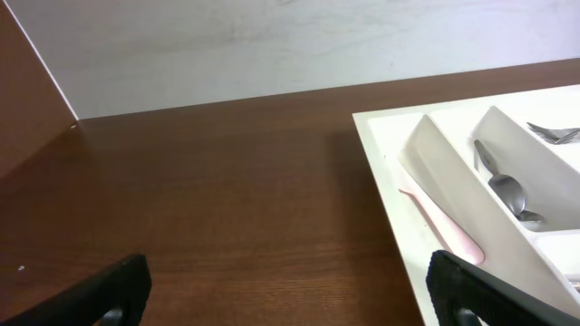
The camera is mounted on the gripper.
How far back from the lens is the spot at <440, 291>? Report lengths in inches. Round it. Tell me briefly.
Somewhere near 3 in.

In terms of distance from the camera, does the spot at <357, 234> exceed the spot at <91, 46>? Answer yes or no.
No.

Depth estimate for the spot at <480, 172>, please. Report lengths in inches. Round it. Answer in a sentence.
That's 14 in.

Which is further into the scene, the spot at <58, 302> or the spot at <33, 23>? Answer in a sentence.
The spot at <33, 23>, it's more distant.

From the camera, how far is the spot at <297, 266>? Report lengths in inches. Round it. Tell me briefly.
Approximately 11 in.

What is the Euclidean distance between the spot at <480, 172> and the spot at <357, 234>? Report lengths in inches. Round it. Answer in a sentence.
That's roughly 7 in.

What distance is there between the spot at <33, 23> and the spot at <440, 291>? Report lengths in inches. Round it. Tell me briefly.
approx 30 in

